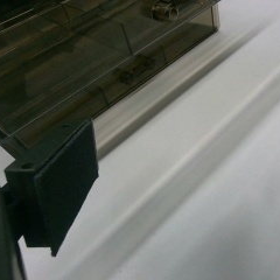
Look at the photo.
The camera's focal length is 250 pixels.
What's the distance from my viewpoint to the box near (66, 57)? (Unit: centimetres)
Answer:
19.1 centimetres or so.
Distance of the point at (61, 159) from the lens? (Unit: centimetres)
Answer:
Approximately 7.8 centimetres.
Could you estimate how far the point at (35, 135) is from the camera? (Unit: centimetres)
Answer:
Approximately 20.0 centimetres.
ok so the point at (221, 102) and the point at (35, 241), which one is further away from the camera in this shot
Answer:
The point at (221, 102) is further away.
